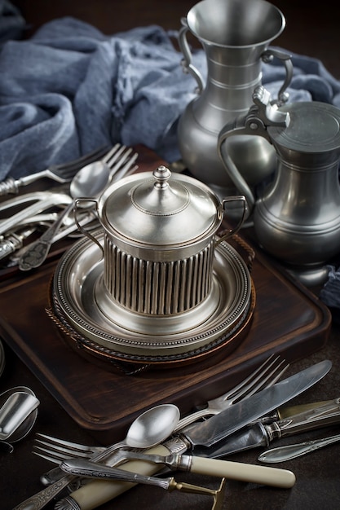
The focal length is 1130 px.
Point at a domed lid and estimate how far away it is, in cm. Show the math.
Location: (159, 209)
Endpoints: (99, 208), (221, 211)
Size in the image = sqrt((221 - 99)**2 + (211 - 208)**2) = 122 px
Actual size ~ 10.3 cm
Depth = focal length * actual size / size in the image = 1130 * 10.3 / 122 = 95.4 cm
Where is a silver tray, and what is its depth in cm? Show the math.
Location: (148, 329)
Endpoints: (52, 303), (248, 314)
Size in the image = sqrt((248 - 52)**2 + (314 - 303)**2) = 196 px
Actual size ~ 17.2 cm
Depth = focal length * actual size / size in the image = 1130 * 17.2 / 196 = 99.2 cm
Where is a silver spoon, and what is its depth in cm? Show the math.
Location: (77, 190)
Endpoints: (22, 270), (104, 162)
Size in the image = sqrt((104 - 22)**2 + (270 - 162)**2) = 136 px
Actual size ~ 13.9 cm
Depth = focal length * actual size / size in the image = 1130 * 13.9 / 136 = 115.5 cm
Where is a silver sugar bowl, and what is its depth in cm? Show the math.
Location: (159, 242)
Endpoints: (143, 314), (177, 175)
Size in the image = sqrt((177 - 143)**2 + (314 - 175)**2) = 143 px
Actual size ~ 12.1 cm
Depth = focal length * actual size / size in the image = 1130 * 12.1 / 143 = 95.6 cm
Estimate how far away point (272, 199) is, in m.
1.061
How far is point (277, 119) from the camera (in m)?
1.021
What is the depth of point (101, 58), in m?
1.275
